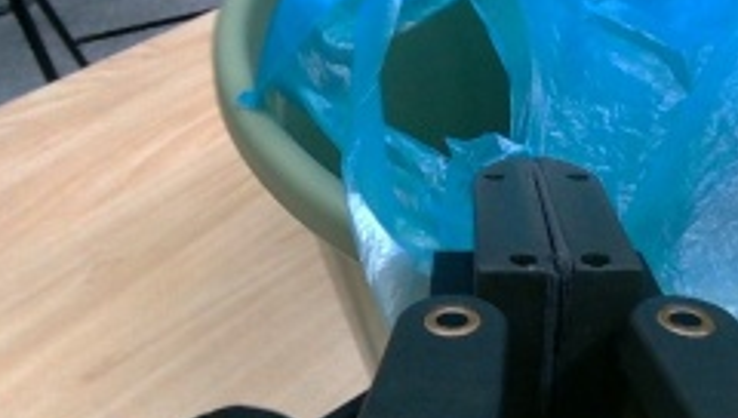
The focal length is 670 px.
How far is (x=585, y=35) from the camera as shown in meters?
0.142

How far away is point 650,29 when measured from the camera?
0.139 metres

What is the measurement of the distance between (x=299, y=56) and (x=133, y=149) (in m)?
0.319

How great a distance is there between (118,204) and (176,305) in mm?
93

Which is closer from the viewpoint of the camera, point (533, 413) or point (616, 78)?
point (533, 413)

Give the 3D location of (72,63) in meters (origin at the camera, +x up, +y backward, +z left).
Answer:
(0.333, -1.607, 0.662)

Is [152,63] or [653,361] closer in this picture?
[653,361]

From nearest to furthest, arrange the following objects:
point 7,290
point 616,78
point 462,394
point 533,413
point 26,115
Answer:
point 462,394
point 533,413
point 616,78
point 7,290
point 26,115

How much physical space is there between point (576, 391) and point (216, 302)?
0.304 metres

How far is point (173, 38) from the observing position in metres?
0.550

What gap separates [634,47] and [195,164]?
0.346 m

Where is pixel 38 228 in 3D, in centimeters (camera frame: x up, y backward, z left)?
(-1.1, -41.5, 18.8)

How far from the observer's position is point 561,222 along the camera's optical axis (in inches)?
3.41

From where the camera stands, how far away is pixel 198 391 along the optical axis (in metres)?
0.330

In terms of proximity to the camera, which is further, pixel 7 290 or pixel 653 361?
pixel 7 290

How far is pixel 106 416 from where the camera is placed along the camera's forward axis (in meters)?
0.327

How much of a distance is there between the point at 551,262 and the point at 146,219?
36.5cm

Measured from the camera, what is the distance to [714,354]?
6.2 cm

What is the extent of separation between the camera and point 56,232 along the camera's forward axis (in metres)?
0.412

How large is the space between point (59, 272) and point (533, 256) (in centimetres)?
36.3

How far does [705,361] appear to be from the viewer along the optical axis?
0.061 meters

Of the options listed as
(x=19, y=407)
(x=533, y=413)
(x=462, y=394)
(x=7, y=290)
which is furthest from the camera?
(x=7, y=290)

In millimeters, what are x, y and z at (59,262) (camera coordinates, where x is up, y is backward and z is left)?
(-29, -396, 168)
